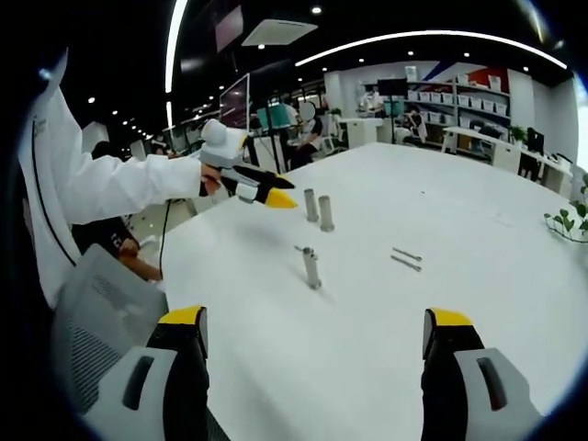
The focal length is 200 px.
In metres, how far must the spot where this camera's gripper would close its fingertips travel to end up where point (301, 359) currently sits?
0.091

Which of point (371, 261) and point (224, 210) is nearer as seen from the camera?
point (371, 261)

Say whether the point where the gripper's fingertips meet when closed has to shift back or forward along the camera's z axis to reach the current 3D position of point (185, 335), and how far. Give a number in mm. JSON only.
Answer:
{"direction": "back", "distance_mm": 59}

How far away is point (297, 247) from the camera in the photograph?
33.5 centimetres

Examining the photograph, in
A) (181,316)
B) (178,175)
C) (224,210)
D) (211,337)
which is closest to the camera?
(181,316)

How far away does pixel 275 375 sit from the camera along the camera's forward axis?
6.14 inches

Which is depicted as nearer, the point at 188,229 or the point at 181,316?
the point at 181,316

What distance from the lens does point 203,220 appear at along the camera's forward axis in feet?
1.623

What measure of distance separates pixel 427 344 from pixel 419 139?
4.846 meters

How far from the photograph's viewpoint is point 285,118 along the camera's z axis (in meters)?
1.694

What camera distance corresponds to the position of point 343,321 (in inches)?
8.02

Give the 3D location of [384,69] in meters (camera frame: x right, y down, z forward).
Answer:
(2.188, -4.346, 3.834)

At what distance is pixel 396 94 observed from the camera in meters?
2.857

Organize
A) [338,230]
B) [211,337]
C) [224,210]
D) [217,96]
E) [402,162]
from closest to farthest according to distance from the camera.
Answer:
[211,337]
[338,230]
[224,210]
[402,162]
[217,96]

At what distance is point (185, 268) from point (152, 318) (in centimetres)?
13.2

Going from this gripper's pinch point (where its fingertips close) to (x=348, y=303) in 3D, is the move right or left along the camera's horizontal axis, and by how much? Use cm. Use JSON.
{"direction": "right", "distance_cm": 4.8}

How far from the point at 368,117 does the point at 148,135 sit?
18.464 ft

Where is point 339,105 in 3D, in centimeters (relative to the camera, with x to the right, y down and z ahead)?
(97.3, -348.6, 487.2)

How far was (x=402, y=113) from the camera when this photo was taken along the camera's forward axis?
139.86 inches

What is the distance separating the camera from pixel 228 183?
295 millimetres

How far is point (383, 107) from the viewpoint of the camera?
3479 mm

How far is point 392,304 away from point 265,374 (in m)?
0.166

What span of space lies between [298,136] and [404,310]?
2620 millimetres

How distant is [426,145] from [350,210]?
4684 millimetres

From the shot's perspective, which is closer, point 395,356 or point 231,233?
point 395,356

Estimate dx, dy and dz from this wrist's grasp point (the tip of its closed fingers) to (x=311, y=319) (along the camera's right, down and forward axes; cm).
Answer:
(0.3, 5.0, 8.8)

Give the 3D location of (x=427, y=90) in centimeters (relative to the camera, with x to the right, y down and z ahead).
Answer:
(309.0, -342.3, 335.7)
